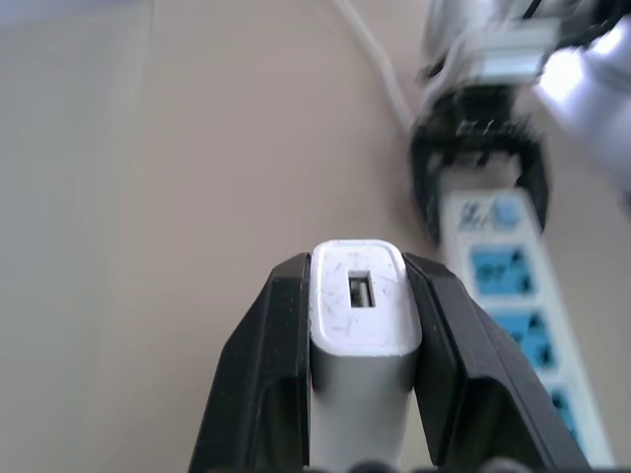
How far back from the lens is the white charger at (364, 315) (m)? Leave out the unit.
0.078
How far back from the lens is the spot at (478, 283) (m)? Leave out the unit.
0.228
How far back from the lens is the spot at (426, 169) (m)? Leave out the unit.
0.271
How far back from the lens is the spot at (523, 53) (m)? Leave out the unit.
0.238
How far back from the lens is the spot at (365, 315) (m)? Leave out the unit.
0.078
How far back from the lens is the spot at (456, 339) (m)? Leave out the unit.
0.064
